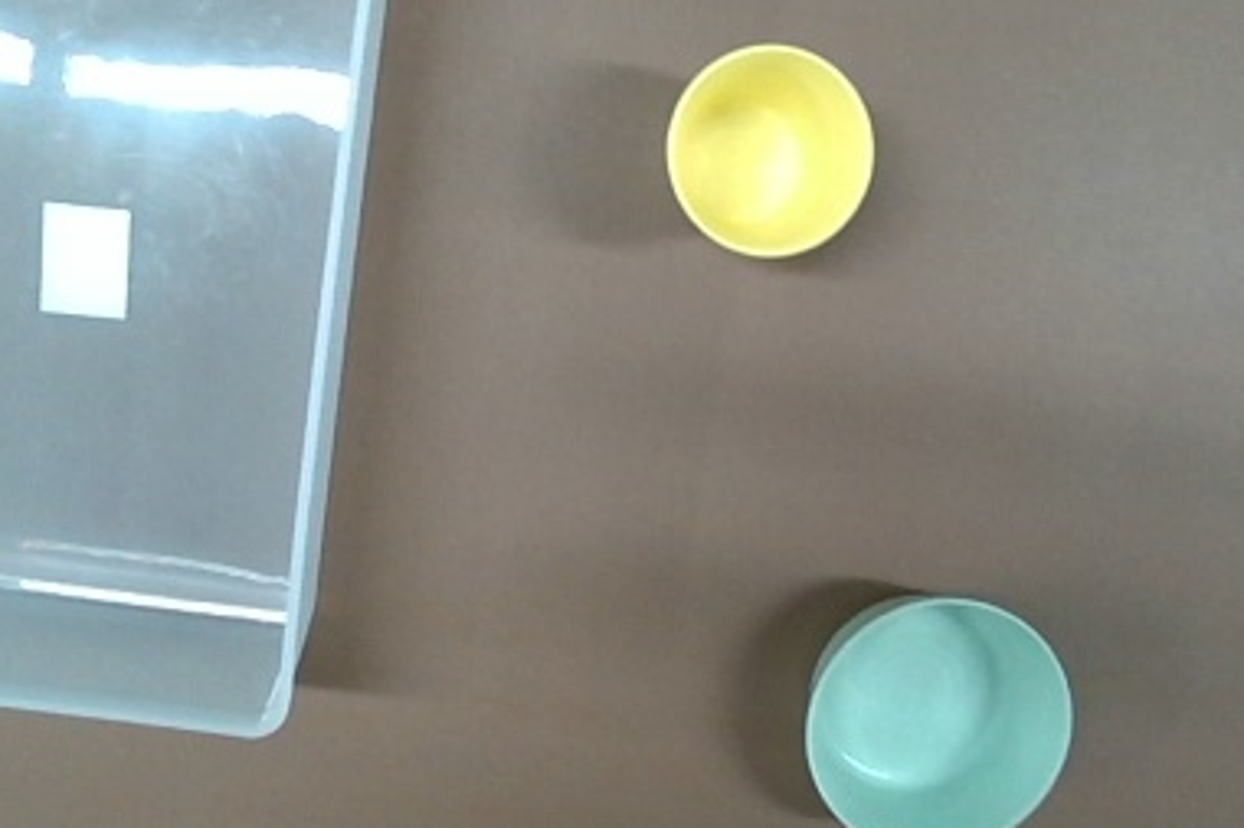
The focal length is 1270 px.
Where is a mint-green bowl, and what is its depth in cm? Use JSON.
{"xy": [934, 698], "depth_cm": 60.0}
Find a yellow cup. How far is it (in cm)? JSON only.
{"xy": [767, 126], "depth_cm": 53.6}
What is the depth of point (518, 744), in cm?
58.7
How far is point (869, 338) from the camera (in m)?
0.568
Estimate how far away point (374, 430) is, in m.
0.556
